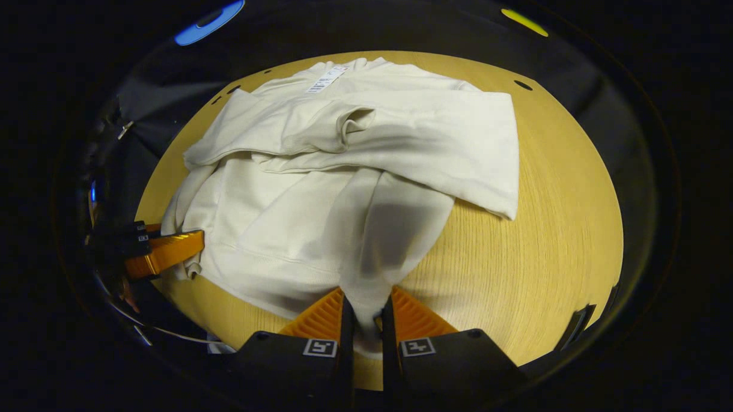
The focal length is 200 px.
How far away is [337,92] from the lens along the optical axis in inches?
10.23

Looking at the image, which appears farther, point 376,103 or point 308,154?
point 376,103

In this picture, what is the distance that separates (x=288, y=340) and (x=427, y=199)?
0.14 metres

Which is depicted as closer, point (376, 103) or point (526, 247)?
point (526, 247)

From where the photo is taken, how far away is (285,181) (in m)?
0.18

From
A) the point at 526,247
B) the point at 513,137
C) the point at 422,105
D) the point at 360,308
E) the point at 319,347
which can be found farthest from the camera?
the point at 422,105

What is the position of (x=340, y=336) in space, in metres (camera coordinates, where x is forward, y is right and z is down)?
(0.074, -0.013, 0.073)

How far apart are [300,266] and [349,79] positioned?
34.4 cm

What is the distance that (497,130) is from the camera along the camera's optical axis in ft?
0.55

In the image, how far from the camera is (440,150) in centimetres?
16.0

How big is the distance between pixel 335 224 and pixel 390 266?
0.187ft

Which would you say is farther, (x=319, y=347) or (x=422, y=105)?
(x=422, y=105)

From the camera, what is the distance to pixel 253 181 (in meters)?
0.19

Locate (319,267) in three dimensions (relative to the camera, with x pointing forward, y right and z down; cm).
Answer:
(14.0, -3.7, 5.4)

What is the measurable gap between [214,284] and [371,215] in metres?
0.20

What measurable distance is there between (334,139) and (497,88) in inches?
15.01

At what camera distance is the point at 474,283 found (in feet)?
0.42

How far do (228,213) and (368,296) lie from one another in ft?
0.56

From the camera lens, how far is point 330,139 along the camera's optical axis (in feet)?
0.56

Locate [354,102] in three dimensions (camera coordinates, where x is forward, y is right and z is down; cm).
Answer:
(22.5, -1.5, -15.8)

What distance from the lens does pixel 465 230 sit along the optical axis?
0.15m

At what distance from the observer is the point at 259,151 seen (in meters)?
0.18

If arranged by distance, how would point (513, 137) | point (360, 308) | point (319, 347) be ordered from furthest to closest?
1. point (513, 137)
2. point (360, 308)
3. point (319, 347)
